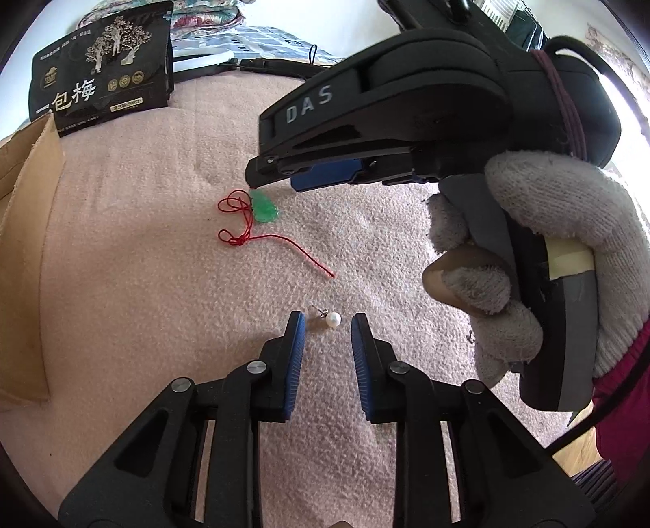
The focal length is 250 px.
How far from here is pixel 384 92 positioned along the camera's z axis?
0.155 ft

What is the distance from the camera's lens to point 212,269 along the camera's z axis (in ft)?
0.442

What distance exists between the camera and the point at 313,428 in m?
0.103

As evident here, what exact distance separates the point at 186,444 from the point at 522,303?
11.7 centimetres

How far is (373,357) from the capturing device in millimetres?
87

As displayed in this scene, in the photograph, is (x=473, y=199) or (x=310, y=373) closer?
(x=473, y=199)

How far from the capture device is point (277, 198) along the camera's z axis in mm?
177

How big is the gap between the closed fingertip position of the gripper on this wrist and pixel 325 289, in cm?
2.3

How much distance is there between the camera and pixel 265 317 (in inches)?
5.07

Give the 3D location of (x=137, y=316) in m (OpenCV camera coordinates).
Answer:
(-0.103, 0.033, 0.106)

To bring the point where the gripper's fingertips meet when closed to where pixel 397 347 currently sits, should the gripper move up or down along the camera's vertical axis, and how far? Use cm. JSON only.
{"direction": "down", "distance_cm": 2.0}

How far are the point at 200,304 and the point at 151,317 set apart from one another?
3.0 cm

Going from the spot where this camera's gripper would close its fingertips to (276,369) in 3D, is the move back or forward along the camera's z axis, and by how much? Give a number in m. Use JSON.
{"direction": "back", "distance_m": 0.051}

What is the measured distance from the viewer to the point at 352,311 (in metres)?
0.145

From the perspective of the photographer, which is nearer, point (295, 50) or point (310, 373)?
point (310, 373)

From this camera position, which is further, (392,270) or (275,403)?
(392,270)

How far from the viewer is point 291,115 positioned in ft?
0.219

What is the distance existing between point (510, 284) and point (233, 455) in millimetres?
96

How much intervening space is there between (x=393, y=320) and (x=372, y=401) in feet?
0.283

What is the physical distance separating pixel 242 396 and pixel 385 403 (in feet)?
0.141

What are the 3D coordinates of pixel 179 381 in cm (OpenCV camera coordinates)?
(-5.0, 4.3, 6.7)

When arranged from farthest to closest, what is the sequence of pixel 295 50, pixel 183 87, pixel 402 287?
pixel 295 50
pixel 183 87
pixel 402 287

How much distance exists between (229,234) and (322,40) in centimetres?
174.8

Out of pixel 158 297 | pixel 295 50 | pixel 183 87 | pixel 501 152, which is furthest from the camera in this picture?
pixel 295 50

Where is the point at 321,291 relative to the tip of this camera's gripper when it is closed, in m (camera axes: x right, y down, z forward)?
(-0.002, -0.014, 0.016)

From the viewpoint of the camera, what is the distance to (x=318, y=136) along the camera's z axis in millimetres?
72

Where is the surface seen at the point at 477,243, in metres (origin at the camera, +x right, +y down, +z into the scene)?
(0.054, -0.005, 0.077)
